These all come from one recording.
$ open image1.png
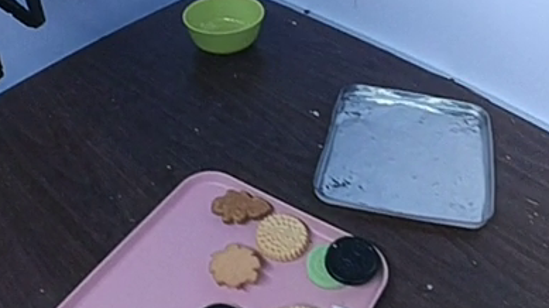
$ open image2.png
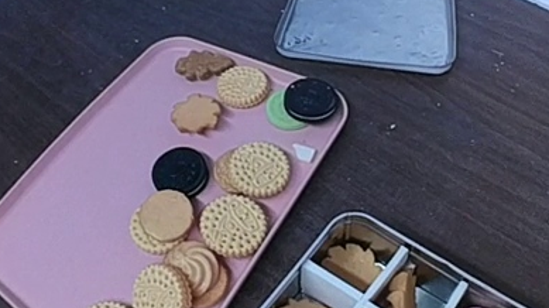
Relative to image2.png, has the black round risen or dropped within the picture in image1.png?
dropped

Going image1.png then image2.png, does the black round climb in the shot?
yes

